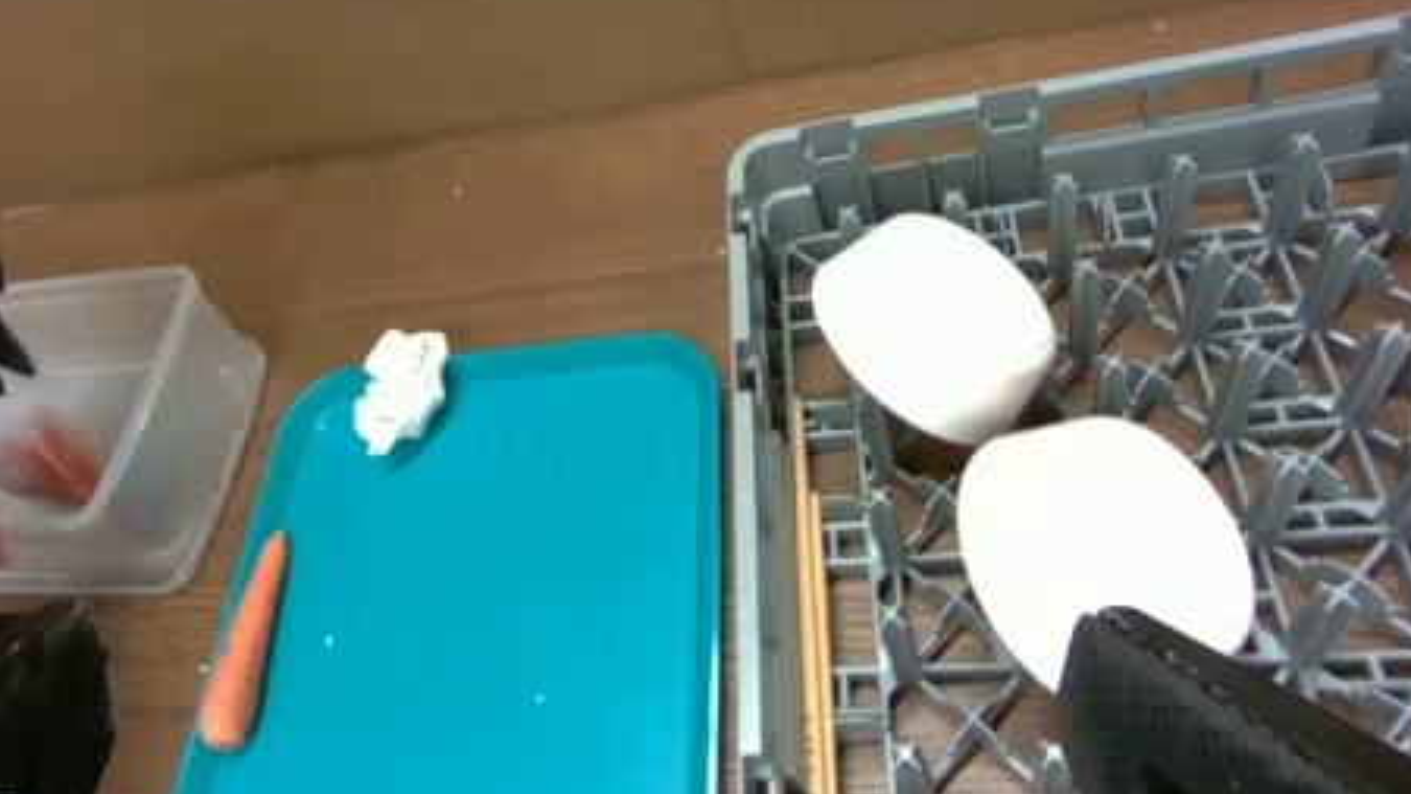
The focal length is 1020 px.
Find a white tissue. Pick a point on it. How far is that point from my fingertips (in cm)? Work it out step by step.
Where the fingertips would meet: at (584, 661), depth ~ 9.5 cm
White tissue: at (396, 406), depth ~ 63.0 cm
Ahead = object depth - fingertip depth = 63.0 - 9.5 = 53.5 cm
Right of the fingertips ~ -11.7 cm
Down from the fingertips ~ 3.9 cm
Total distance = sqrt(ahead**2 + right**2 + down**2) = sqrt(53.5**2 + (-11.7)**2 + 3.9**2) = 54.9 cm
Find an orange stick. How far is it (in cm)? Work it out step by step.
Position in the image: (230, 704)
Edges: (215, 749), (286, 535)
Span in pixels = sqrt((286 - 215)**2 + (749 - 535)**2) = 225 px
Real span ~ 12.6 cm
Distance from the camera = focal length * real span / span in pixels = 1020 * 12.6 / 225 = 57.1 cm
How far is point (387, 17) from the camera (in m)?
0.739
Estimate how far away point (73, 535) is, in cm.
59.7
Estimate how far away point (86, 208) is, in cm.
95.7
